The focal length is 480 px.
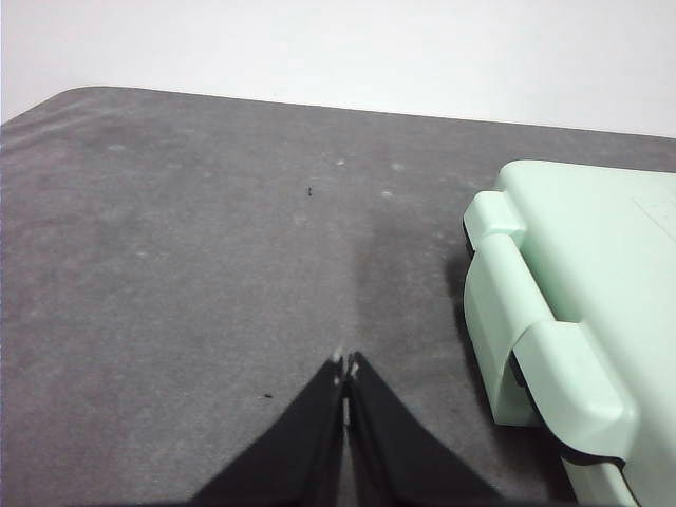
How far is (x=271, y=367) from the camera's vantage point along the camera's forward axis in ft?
0.897

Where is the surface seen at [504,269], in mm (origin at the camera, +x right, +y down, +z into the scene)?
(81, 8, 247)

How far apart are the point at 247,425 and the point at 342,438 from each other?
14.9cm

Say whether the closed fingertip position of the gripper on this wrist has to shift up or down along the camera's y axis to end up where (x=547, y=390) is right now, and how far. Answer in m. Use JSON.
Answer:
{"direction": "down", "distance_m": 0.023}

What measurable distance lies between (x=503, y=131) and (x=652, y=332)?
0.523 meters

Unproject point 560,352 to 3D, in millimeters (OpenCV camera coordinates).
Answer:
(85, 39, 191)

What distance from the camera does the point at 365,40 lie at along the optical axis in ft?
2.112

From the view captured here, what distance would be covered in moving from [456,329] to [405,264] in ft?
0.248

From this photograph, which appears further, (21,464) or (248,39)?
(248,39)

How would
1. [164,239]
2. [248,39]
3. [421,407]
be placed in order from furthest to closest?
[248,39] → [164,239] → [421,407]

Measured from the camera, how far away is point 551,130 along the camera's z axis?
2.253 feet

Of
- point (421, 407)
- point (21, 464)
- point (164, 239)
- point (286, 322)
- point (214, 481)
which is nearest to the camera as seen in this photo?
point (214, 481)

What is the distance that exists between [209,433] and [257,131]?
422 millimetres

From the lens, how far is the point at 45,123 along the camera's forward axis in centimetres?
55.0

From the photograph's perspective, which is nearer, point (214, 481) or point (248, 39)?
point (214, 481)

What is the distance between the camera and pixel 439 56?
0.655m

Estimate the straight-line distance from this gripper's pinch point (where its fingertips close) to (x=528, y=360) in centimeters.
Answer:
11.2

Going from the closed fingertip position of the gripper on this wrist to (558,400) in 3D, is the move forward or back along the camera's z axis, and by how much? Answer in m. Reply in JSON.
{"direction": "forward", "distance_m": 0.056}

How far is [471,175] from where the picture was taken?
52.5 centimetres

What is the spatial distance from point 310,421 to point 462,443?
7.15 inches

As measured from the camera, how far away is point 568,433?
0.574ft

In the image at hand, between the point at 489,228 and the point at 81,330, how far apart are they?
0.246 metres

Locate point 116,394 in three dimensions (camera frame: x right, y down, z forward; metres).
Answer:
(-0.119, 0.073, 0.250)

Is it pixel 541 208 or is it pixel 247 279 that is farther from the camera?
pixel 247 279

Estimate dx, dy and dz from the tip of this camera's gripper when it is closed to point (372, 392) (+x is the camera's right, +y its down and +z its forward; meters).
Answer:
(0.004, -0.002, -0.026)

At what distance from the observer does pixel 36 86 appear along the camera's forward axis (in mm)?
678

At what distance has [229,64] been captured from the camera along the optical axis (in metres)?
0.661
